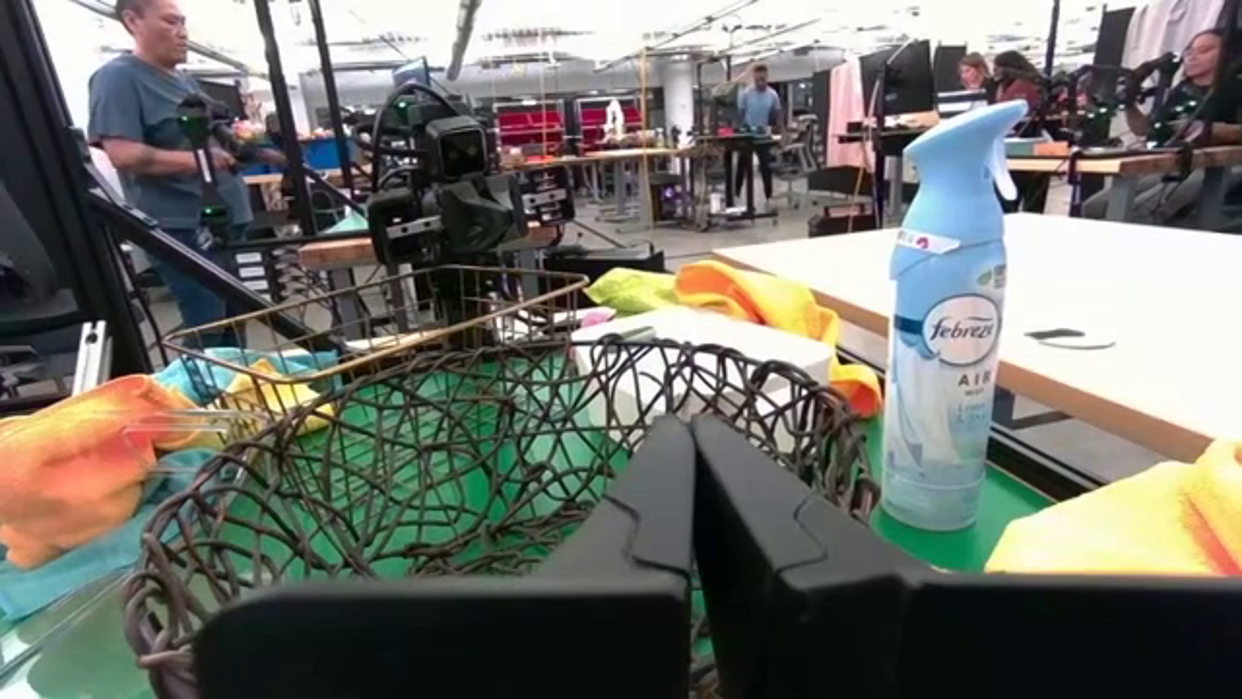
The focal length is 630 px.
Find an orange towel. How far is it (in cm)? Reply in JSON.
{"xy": [80, 447], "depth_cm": 39.4}
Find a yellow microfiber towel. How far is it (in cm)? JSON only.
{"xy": [1153, 525], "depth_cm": 22.7}
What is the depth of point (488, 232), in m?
0.540
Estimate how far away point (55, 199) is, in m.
0.595
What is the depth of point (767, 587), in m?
0.063
